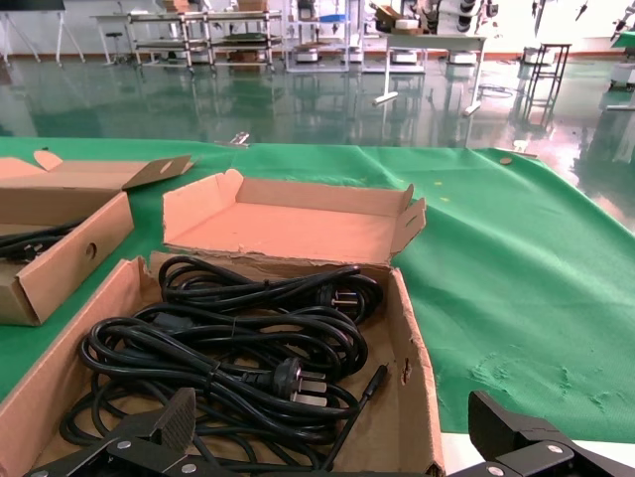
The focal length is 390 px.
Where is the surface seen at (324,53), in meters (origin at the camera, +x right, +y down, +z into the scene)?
(0.069, -2.369, 4.905)

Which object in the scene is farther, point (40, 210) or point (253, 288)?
point (40, 210)

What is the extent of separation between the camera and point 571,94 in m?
3.50

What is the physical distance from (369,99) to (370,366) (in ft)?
11.56

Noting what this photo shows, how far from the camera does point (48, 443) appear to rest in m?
0.25

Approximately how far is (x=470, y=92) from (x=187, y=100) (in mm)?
2680

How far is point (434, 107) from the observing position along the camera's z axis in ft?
10.74

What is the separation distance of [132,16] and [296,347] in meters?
5.70

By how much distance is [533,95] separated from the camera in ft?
11.46

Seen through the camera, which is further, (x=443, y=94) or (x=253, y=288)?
(x=443, y=94)

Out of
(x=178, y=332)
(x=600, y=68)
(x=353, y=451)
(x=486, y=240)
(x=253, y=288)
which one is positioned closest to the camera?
(x=353, y=451)

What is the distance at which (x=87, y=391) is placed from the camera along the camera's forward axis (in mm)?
282

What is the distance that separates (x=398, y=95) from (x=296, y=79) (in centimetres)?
129.9

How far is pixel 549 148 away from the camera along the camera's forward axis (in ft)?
8.19

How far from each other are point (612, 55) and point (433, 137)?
3351 mm

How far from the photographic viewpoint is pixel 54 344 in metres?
0.26

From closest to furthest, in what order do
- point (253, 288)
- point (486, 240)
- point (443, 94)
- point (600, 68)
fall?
point (253, 288)
point (486, 240)
point (443, 94)
point (600, 68)

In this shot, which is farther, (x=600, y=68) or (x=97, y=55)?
(x=97, y=55)

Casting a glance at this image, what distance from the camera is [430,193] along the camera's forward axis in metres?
0.55

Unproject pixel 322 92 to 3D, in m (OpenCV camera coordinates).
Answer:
(0.034, -1.429, 3.768)

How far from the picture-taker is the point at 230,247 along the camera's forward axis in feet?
1.27

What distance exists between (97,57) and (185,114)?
3.07 metres

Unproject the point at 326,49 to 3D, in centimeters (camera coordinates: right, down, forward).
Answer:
(9.3, -236.9, 480.2)
